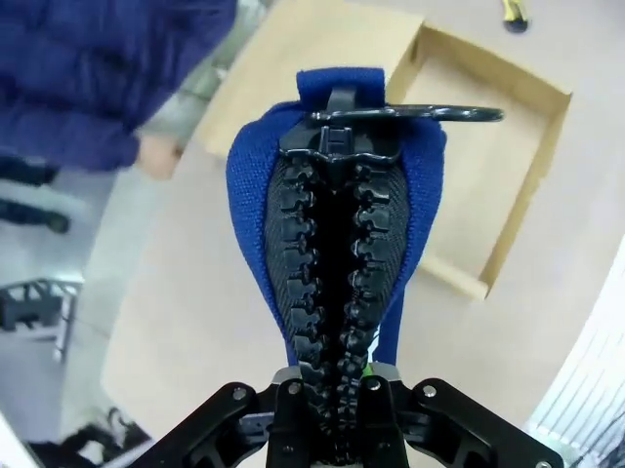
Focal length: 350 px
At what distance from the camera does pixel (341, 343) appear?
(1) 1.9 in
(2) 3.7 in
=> 2
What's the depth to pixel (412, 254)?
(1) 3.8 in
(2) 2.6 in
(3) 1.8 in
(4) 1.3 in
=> 1
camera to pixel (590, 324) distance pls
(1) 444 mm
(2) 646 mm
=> 1
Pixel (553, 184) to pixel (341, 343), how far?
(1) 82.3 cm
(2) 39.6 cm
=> 2
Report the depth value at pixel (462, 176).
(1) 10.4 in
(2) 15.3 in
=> 2
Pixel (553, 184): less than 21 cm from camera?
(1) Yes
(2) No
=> 2
